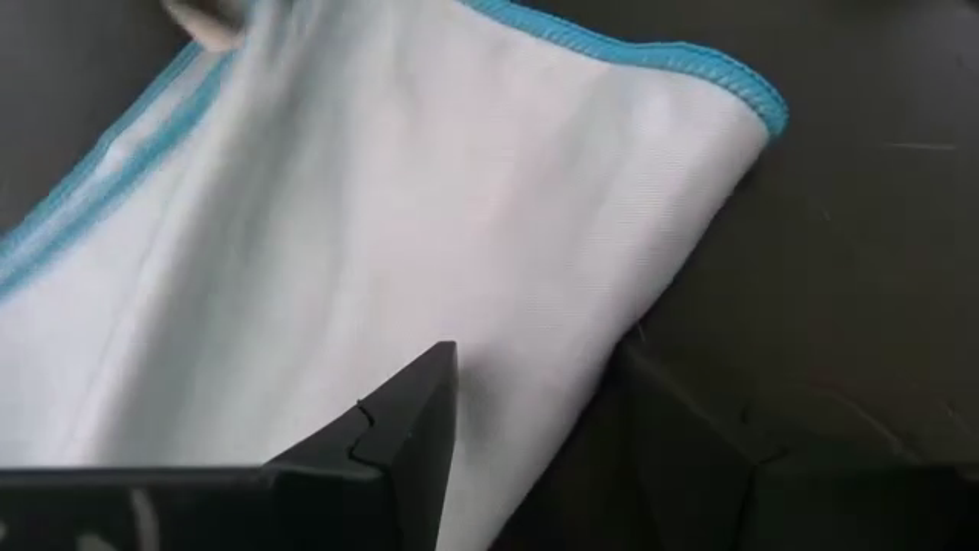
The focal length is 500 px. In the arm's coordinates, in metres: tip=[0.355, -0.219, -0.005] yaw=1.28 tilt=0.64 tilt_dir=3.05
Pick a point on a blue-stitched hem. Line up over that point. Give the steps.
Blue-stitched hem: pixel (684, 58)
Spot straight below the gripper: (539, 367)
Error right in the image ≈ 0.033 m
Error up in the image ≈ 0.062 m
Image right, in the arm's axes = (cos(yaw), sin(yaw)) = (cos(1.28), sin(1.28)) = (0.287, 0.958)
Image up, in the arm's axes = (-sin(yaw), cos(yaw)) = (-0.958, 0.287)
Move = error right * image right + error up * image up = 0.033 * (0.287, 0.958) + 0.062 * (-0.958, 0.287) = (-0.050, 0.049) m
Target = tip + move = (0.355, -0.219) + (-0.050, 0.049) = (0.305, -0.170) m
Distance to move = sqrt((-0.050)^2 + 0.049^2) = 0.070 m
Lined up before the move (within 0.02 m)? 0.070 >= 0.02, so no
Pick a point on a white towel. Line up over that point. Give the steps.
White towel: pixel (444, 170)
Spot straight below the gripper: (539, 367)
Error right in the image ≈ -0.023 m
Error up in the image ≈ 0.048 m
Image right, in the arm's axes = (cos(yaw), sin(yaw)) = (cos(1.28), sin(1.28)) = (0.287, 0.958)
Image up, in the arm's axes = (-sin(yaw), cos(yaw)) = (-0.958, 0.287)
Move = error right * image right + error up * image up = -0.023 * (0.287, 0.958) + 0.048 * (-0.958, 0.287) = (-0.053, -0.008) m
Target = tip + move = (0.355, -0.219) + (-0.053, -0.008) = (0.302, -0.227) m
Distance to move = sqrt((-0.053)^2 + (-0.008)^2) = 0.054 m
Lined up before the move (within 0.02 m)? 0.054 >= 0.02, so no
